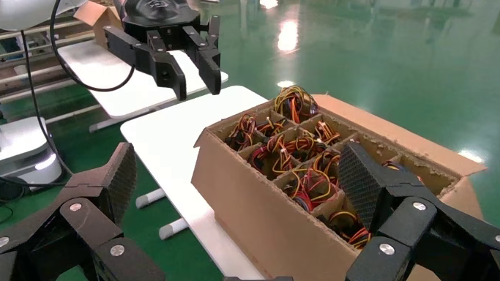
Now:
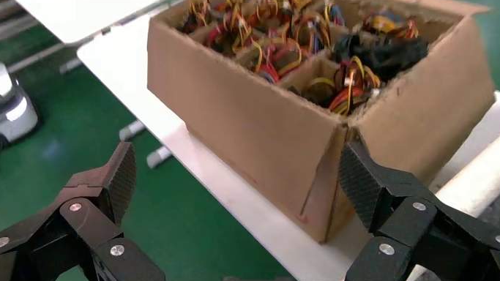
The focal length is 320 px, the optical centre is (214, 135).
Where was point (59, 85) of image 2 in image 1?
[86, 142]
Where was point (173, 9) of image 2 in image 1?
[223, 123]
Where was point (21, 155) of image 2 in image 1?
[38, 205]
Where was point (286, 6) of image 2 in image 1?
[320, 140]
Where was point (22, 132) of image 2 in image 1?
[44, 183]
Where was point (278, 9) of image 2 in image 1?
[313, 143]
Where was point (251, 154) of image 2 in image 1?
[281, 265]
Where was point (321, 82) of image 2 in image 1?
[345, 213]
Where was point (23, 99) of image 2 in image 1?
[53, 152]
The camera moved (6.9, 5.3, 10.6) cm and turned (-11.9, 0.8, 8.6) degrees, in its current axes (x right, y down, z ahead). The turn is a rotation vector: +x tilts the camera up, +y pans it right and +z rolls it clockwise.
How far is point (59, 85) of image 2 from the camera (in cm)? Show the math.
Same point in image 1: (86, 142)
Lens distortion: small
Without the rotation = (86, 142) rotated by (11.9, -0.8, -8.6) degrees = (77, 95)
Disparity in x = 77 - 59 = 18 px
Pixels from centre = 77 - 214 = -137 px
Depth = (focal length * move right - pixels from centre * move ahead) / disparity = (320 * 6.9 - (-137) * 10.6) / 18 = (2208 - (-1452.2)) / 18 = 3660.2 / 18 = 203.3 cm
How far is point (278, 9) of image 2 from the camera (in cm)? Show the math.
Same point in image 1: (313, 143)
Lens distortion: small
Without the rotation = (313, 143) rotated by (11.9, -0.8, -8.6) degrees = (305, 61)
Disparity in y = 61 - 9 = 52 px
Pixels from centre = 61 - 135 = -74 px
Depth = (focal length * move down - pixels from centre * move ahead) / disparity = (320 * 5.3 - (-74) * 10.6) / 52 = (1696 - (-784.4)) / 52 = 2480.4 / 52 = 47.7 cm
